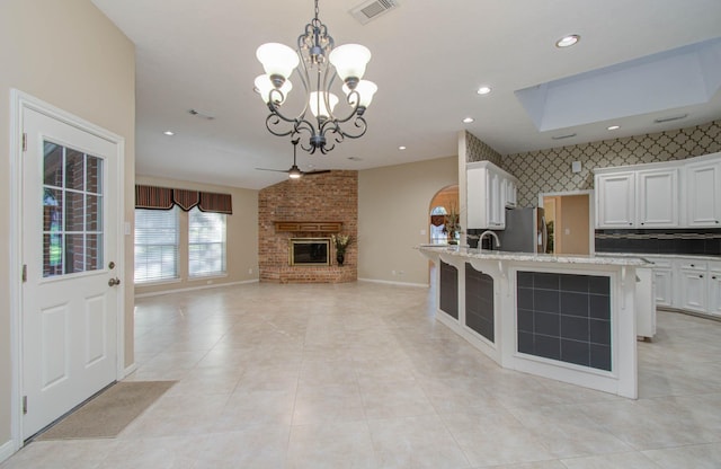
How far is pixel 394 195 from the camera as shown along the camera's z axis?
24.9 ft

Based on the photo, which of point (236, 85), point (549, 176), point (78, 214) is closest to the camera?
point (78, 214)

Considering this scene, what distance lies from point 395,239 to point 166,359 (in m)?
5.39

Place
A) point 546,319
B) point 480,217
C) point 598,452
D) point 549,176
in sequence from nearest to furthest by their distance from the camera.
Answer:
point 598,452 < point 546,319 < point 480,217 < point 549,176

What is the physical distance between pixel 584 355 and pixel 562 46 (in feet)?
8.60

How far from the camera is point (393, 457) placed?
1.72 m

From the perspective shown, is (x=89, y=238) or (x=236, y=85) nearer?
(x=89, y=238)

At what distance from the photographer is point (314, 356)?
125 inches

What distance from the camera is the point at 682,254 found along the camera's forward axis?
4906 millimetres

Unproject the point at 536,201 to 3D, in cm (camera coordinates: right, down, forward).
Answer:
(338, -64, 605)

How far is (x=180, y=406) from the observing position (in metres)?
2.25

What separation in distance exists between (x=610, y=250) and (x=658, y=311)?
1111mm

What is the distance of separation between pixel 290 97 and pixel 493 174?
3.26 meters

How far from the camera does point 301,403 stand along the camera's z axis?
90.0 inches

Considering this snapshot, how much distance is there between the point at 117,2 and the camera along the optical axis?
2268mm

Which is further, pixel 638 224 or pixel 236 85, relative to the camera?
pixel 638 224

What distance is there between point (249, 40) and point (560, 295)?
3.35 m

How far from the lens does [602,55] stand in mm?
2912

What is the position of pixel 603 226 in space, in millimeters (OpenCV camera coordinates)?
(4073, -142, 5289)

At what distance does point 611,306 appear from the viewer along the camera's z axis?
2385mm

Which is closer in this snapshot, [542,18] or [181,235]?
[542,18]

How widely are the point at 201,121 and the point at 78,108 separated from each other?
2.37 meters

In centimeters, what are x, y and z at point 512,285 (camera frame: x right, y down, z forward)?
(135, 46, 282)
